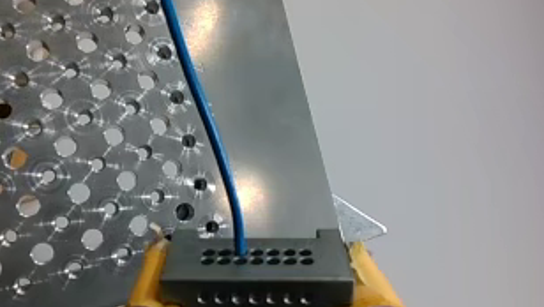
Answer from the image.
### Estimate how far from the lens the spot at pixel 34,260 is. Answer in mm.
208 millimeters.

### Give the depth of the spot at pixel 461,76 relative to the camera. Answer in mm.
325 millimeters.

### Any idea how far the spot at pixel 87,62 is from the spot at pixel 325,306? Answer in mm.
158 millimeters.

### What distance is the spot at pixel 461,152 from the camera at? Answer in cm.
32.2 centimeters.

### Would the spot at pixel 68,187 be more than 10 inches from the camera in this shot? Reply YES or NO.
NO.

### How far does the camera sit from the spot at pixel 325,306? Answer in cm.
11.2 centimeters.

